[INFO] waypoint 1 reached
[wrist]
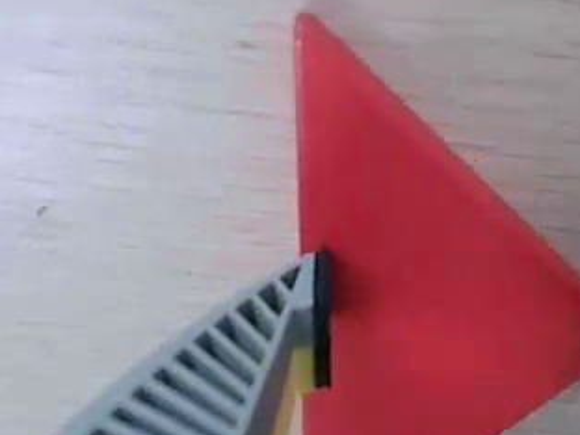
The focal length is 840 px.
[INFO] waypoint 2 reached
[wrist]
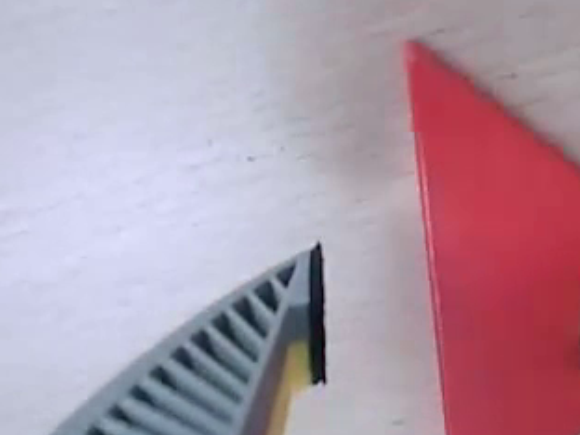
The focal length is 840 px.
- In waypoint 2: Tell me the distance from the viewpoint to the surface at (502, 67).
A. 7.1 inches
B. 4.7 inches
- B
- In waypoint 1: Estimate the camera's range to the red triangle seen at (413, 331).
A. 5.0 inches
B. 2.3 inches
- A
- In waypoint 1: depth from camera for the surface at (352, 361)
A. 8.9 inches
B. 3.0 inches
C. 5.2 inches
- C
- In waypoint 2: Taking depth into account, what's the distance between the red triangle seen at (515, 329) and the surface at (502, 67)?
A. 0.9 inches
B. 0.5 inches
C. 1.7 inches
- C
